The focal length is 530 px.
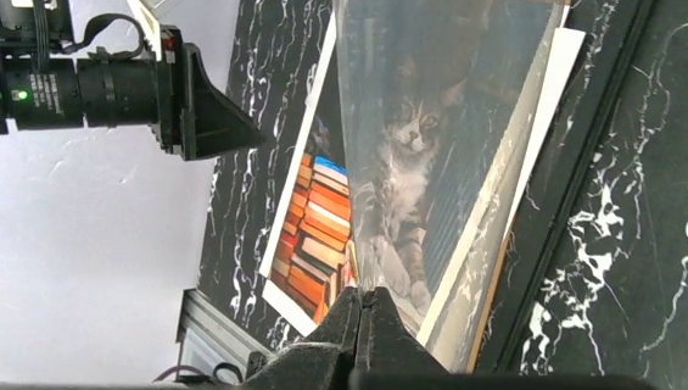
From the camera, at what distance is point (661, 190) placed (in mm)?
358

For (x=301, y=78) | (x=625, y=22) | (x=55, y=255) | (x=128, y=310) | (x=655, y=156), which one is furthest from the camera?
(x=128, y=310)

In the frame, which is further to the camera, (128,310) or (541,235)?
(128,310)

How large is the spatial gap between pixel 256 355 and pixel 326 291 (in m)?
0.185

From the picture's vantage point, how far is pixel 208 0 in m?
0.797

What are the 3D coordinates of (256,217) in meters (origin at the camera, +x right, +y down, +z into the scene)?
(-0.119, 0.032, 0.745)

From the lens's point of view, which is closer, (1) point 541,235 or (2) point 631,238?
(2) point 631,238

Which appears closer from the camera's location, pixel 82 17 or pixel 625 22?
pixel 625 22

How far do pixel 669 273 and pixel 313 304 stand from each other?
0.396 meters

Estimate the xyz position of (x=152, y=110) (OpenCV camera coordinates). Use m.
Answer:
(-0.161, -0.071, 0.470)

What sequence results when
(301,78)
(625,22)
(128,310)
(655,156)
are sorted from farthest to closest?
(128,310), (301,78), (625,22), (655,156)

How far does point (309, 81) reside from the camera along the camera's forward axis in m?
0.674

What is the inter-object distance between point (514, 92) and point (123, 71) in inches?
12.78

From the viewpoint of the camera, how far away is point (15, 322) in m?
0.732

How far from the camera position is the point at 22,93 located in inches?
16.66

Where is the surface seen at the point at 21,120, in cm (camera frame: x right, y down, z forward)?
(-24.6, -5.6, 43.1)

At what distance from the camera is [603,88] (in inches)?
15.60

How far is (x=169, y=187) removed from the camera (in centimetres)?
82.3

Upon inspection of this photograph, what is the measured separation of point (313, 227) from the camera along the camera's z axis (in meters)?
0.648

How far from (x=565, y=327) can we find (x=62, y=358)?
0.708m

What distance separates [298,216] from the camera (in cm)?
66.9

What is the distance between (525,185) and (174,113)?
0.306 m

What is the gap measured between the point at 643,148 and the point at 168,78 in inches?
14.86
